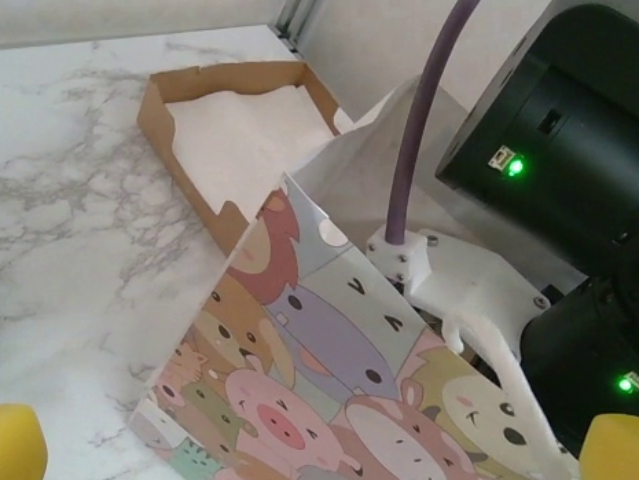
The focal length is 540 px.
Query: Measure the gap from the fingertips to the cartoon-animal paper bag at (326, 424). Measure in mm.
Result: It measures 135 millimetres.
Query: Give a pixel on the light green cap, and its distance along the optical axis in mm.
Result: The camera can't see the light green cap from here.
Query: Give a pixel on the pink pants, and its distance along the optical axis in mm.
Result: I'd need a view that shows the pink pants, and this one doesn't.
